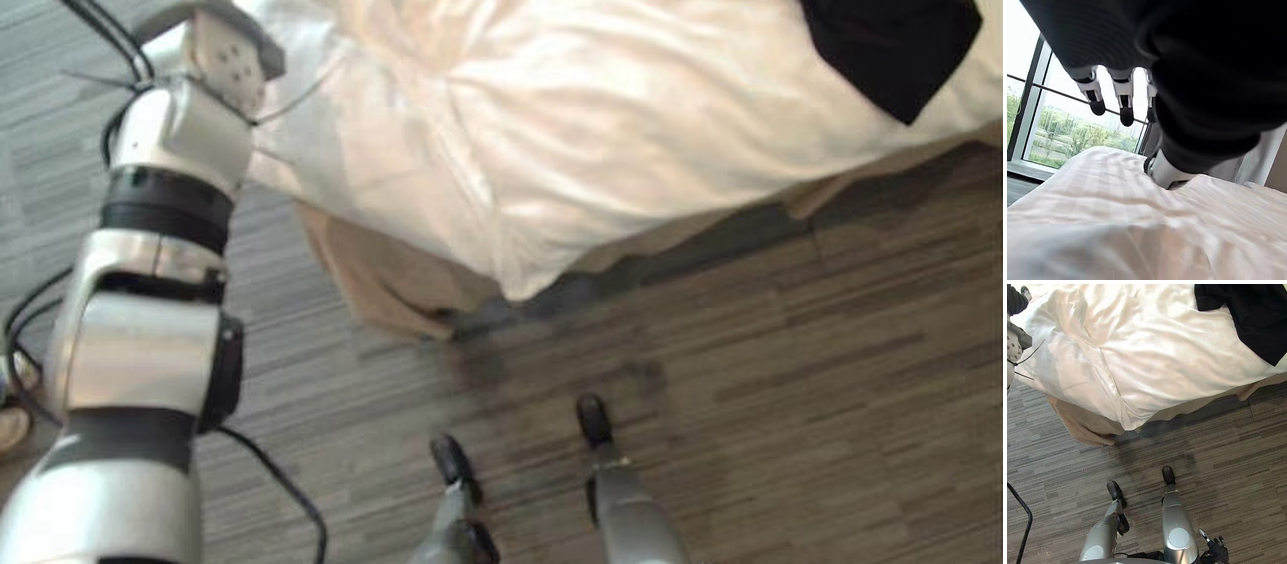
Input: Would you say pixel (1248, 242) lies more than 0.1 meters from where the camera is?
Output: Yes
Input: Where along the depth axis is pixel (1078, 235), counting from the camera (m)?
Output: 0.160
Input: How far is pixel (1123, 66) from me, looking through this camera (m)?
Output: 0.086
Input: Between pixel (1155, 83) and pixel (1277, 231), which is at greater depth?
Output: pixel (1277, 231)
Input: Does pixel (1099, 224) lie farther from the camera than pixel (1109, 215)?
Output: No
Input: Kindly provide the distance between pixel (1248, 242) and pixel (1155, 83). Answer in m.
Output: 0.328
